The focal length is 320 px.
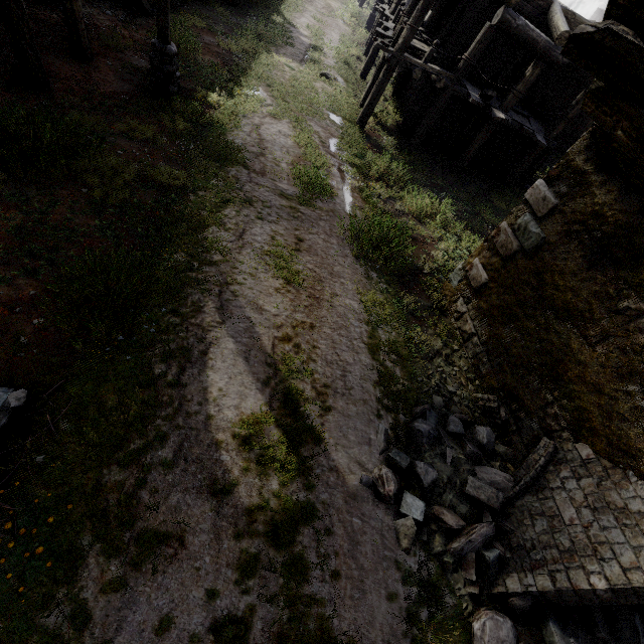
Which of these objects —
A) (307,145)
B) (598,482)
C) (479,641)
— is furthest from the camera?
(307,145)

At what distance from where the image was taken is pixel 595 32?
3910mm

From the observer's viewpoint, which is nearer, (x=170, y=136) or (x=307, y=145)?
(x=170, y=136)

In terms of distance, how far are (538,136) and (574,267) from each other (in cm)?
1103

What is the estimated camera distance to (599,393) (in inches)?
173

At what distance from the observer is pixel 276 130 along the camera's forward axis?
1031 cm

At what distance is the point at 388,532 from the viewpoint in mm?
3895

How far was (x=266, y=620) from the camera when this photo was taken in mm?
3098

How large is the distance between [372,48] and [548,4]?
8019 millimetres

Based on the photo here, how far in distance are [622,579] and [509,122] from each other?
14.4 meters

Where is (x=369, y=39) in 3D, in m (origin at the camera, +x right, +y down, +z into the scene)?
(3.00, -17.70, 20.19)

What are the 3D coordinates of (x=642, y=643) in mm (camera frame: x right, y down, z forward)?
(3507, 3518, 3523)

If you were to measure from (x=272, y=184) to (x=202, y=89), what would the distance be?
5.56 metres

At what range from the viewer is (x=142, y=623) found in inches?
110

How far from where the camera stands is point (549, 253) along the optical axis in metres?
5.34

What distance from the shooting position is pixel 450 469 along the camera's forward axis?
4562 millimetres

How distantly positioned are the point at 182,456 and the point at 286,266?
12.9 feet

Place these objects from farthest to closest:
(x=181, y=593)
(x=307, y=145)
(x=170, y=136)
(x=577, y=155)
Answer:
(x=307, y=145) → (x=170, y=136) → (x=577, y=155) → (x=181, y=593)

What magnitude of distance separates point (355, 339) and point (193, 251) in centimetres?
339

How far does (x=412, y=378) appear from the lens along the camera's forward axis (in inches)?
231

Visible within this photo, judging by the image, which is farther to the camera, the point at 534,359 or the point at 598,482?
the point at 534,359

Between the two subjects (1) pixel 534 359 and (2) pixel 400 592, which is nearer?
(2) pixel 400 592

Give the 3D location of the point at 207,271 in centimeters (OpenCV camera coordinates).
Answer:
(-202, -90, 569)
